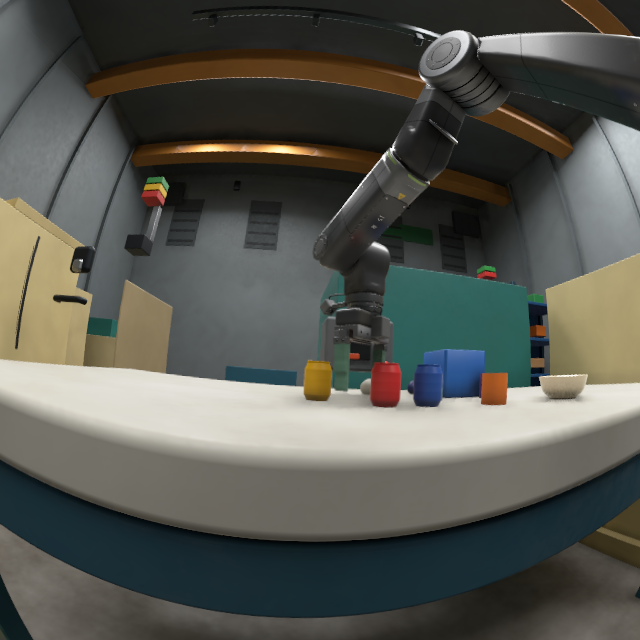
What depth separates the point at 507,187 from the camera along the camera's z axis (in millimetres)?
3957

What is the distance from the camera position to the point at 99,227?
118.36 inches

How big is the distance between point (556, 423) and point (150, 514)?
391 mm

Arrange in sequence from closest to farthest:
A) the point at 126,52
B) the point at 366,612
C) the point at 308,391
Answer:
1. the point at 366,612
2. the point at 308,391
3. the point at 126,52

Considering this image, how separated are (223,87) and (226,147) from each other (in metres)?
0.897

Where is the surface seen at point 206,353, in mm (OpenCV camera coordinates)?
(-1604, 473, 3976)

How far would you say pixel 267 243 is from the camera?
4318mm

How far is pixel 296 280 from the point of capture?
4.293 m

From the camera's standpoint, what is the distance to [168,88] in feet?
8.340

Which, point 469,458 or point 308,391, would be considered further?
point 308,391

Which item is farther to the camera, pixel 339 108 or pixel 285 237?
pixel 285 237

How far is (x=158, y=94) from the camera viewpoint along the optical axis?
8.540ft

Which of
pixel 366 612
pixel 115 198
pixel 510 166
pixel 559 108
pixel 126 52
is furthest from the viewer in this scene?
pixel 510 166

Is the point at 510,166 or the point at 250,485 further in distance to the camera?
the point at 510,166

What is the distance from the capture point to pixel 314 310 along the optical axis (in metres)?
4.247

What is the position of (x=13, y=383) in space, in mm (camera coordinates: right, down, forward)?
(-341, 71, 198)

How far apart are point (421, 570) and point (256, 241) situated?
4.482 metres

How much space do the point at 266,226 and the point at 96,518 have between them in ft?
14.919

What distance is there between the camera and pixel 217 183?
174.71 inches

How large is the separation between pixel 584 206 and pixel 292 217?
420.1cm

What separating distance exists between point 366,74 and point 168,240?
3.648 metres

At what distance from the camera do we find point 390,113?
3052 millimetres

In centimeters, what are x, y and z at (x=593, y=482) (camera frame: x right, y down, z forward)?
(33.8, 20.1, 21.5)
